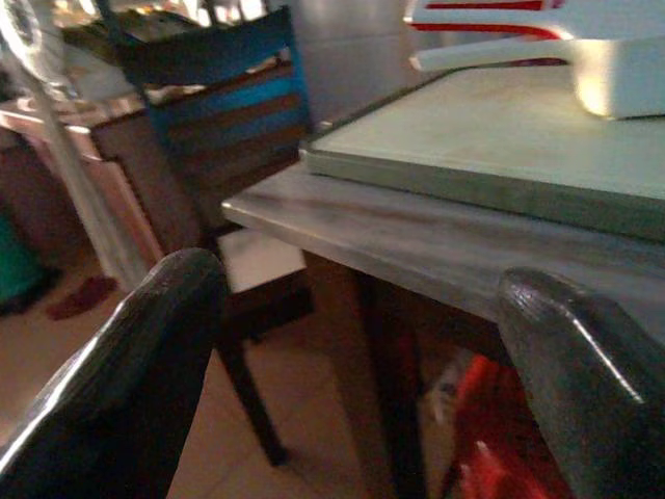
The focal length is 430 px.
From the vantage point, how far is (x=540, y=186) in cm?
22.4

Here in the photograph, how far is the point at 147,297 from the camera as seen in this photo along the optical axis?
7.3 centimetres

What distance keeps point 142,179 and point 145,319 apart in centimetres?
105.7

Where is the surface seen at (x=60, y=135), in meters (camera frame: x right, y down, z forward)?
(-0.686, -0.283, 1.045)

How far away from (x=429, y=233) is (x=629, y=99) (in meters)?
0.157

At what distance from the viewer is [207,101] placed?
94.3 centimetres

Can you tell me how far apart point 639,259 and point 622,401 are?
0.507 ft

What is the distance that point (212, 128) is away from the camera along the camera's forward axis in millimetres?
965

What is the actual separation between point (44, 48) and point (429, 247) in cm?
98.9

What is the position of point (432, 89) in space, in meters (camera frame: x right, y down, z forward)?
(0.096, -0.159, 0.422)

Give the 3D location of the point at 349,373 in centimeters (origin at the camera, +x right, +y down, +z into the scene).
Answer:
(1.4, 12.7, 43.1)

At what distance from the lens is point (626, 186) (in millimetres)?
202

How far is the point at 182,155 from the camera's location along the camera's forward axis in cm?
95.9

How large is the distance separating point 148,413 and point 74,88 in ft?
3.517

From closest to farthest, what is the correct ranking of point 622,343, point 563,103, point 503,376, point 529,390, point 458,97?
point 622,343
point 529,390
point 563,103
point 458,97
point 503,376

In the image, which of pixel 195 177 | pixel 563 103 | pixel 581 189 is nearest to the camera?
pixel 581 189

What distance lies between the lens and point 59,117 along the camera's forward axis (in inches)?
40.78

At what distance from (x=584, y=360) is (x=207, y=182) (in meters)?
1.009

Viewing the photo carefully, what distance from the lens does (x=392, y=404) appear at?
1.451ft

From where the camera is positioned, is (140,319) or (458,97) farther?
(458,97)

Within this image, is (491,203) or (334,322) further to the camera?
(334,322)

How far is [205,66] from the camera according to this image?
0.919 m
